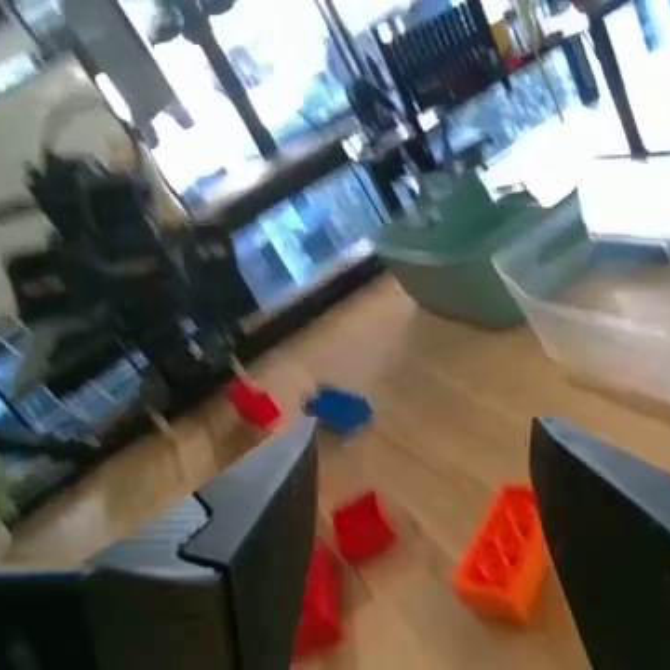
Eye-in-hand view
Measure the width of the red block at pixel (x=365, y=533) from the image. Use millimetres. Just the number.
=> 33
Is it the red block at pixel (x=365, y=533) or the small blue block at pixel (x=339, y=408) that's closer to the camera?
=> red block
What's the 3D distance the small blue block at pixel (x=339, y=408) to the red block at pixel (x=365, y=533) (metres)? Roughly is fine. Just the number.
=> 0.15
